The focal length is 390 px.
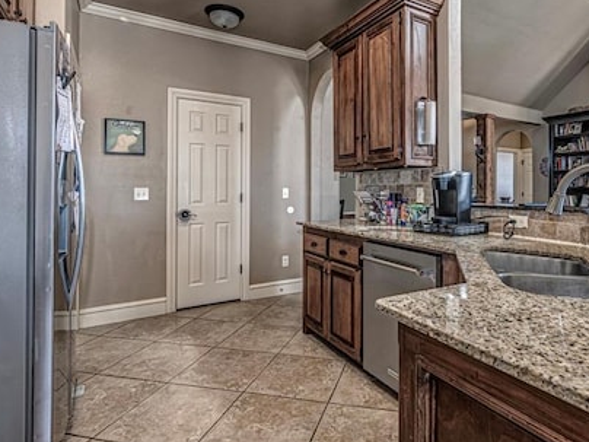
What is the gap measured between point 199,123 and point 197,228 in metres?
1.03

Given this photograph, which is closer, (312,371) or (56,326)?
(56,326)

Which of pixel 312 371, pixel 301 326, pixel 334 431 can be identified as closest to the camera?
pixel 334 431

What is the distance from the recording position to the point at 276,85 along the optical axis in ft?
14.0

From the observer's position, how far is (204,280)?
4111mm

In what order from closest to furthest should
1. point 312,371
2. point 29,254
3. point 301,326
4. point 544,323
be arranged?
point 544,323 < point 29,254 < point 312,371 < point 301,326

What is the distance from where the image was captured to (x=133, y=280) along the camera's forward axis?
3.83m

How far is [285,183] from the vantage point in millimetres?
4419

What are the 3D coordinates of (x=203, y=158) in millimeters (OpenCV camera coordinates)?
(-867, -641, 4018)

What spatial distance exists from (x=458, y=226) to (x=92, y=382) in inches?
94.4

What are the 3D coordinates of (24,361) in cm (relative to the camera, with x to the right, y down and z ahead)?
(-91, 47, 155)

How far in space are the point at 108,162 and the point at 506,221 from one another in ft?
10.7

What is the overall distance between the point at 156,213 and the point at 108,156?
0.64 meters

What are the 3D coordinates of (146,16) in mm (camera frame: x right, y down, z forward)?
(-1315, -1872, 3639)

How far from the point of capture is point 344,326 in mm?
2682

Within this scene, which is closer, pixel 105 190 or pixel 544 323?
pixel 544 323

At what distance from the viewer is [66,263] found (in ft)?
6.13

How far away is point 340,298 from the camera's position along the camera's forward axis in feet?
8.95

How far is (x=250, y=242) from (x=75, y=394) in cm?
206

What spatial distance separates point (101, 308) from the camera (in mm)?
3722

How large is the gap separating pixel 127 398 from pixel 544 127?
7.36m

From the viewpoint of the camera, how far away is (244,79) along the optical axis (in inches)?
162

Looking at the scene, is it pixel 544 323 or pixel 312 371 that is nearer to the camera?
pixel 544 323
